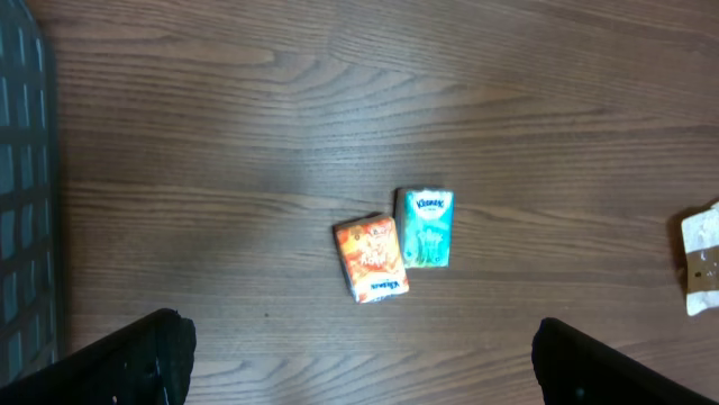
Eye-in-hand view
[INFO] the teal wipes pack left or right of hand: right
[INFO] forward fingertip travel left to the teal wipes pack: 9 in
